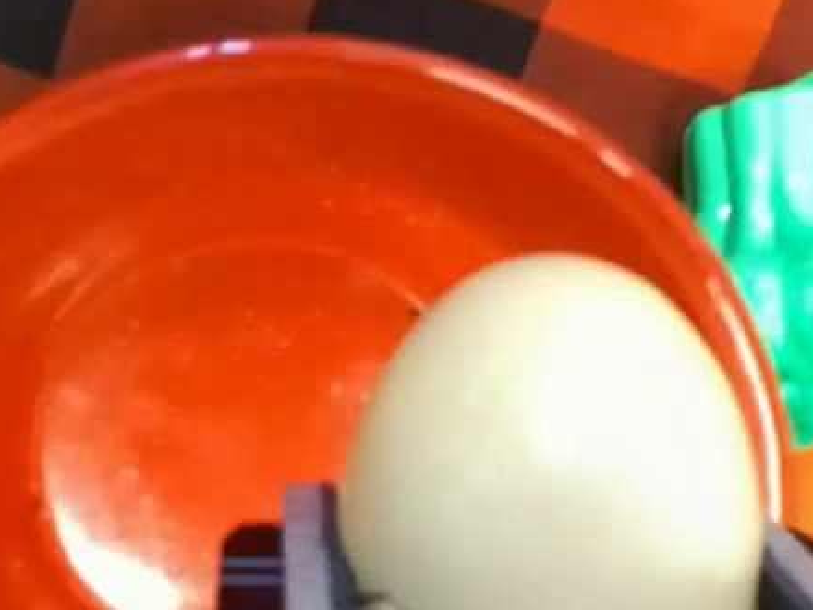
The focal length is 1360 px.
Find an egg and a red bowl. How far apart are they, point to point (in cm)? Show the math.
Egg: at (547, 490), depth ≈ 13.1 cm
Red bowl: at (97, 342), depth ≈ 25.1 cm
Offset across the image ≈ 6.2 cm
Depth offset = 25.1 − 13.1 = 12.0 cm
Total distance = √(offset across the image² + depth offset²) = √(6.2² + 12.0²) = 13.5 cm
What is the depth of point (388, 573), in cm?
13.9
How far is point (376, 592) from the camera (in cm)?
14.0
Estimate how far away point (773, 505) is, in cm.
20.4
